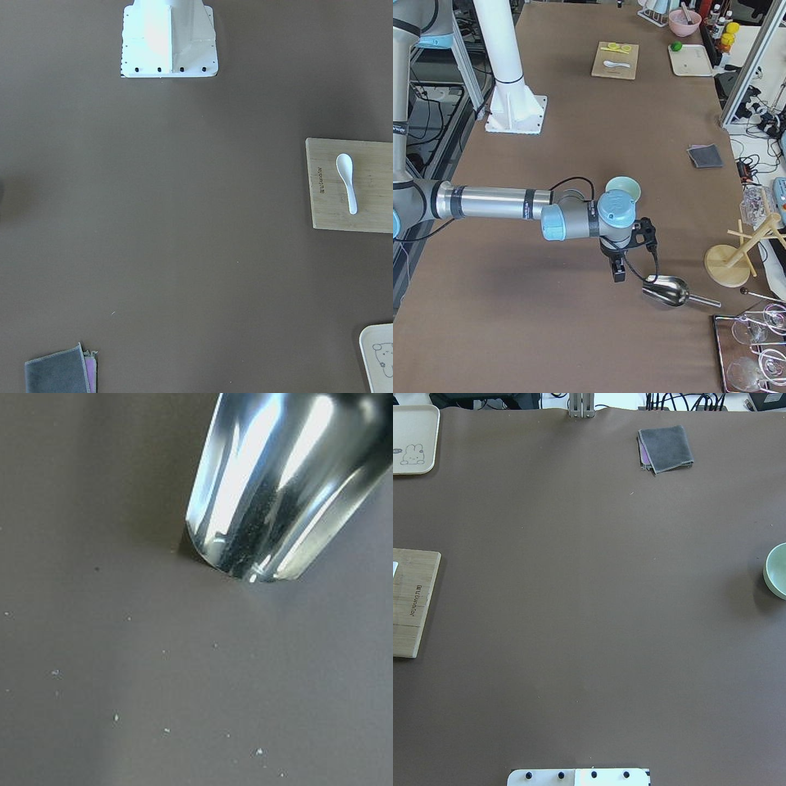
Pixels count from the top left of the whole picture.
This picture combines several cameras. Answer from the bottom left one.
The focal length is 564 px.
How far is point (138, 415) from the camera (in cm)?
31.7
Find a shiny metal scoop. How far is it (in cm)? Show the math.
Location: (304, 445)
Edge pixels: (213, 410), (388, 468)
Apparent span = sqrt((388 - 213)^2 + (468 - 410)^2) = 184 px
Physical span ≈ 9.0 cm
Depth = focal length * physical span / apparent span = 564 * 9.0 / 184 = 27.6 cm
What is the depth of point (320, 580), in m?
0.308
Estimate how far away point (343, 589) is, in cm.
30.7
